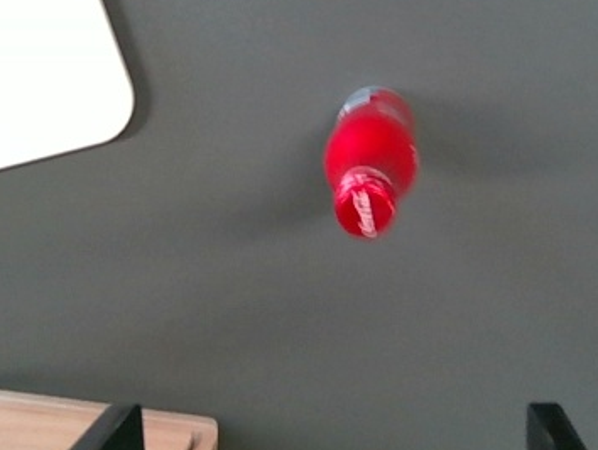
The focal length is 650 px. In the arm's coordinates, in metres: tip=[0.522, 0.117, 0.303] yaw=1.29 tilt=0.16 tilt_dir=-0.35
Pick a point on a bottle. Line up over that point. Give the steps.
Bottle: at (370, 156)
Where the gripper would land: (350, 226)
Gap right in the image ≈ 0.009 m
Gap up in the image ≈ 0.022 m
Image right, in the arm's axes = (cos(yaw), sin(yaw)) = (cos(1.29), sin(1.29)) = (0.277, 0.961)
Image up, in the arm's axes = (-sin(yaw), cos(yaw)) = (-0.961, 0.277)
Move = gap right × image right + gap up × image up = 0.009 × (0.277, 0.961) + 0.022 × (-0.961, 0.277) = (-0.019, 0.015) m
Target = tip + move = (0.522, 0.117) + (-0.019, 0.015) = (0.503, 0.132) m
Distance to move = √((-0.019)² + 0.015²) = 0.024 m
Lined up before the move (within 0.02 m)? 0.024 ≥ 0.02, so no
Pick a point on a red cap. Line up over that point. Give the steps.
Red cap: at (364, 192)
Where the gripper would land: (350, 226)
Gap right in the image ≈ 0.006 m
Gap up in the image ≈ 0.016 m
Image right, in the arm's axes = (cos(yaw), sin(yaw)) = (cos(1.29), sin(1.29)) = (0.277, 0.961)
Image up, in the arm's axes = (-sin(yaw), cos(yaw)) = (-0.961, 0.277)
Move = gap right × image right + gap up × image up = 0.006 × (0.277, 0.961) + 0.016 × (-0.961, 0.277) = (-0.014, 0.010) m
Target = tip + move = (0.522, 0.117) + (-0.014, 0.010) = (0.508, 0.127) m
Distance to move = √((-0.014)² + 0.010²) = 0.017 m
Lined up before the move (within 0.02 m)? 0.017 < 0.02, so yes
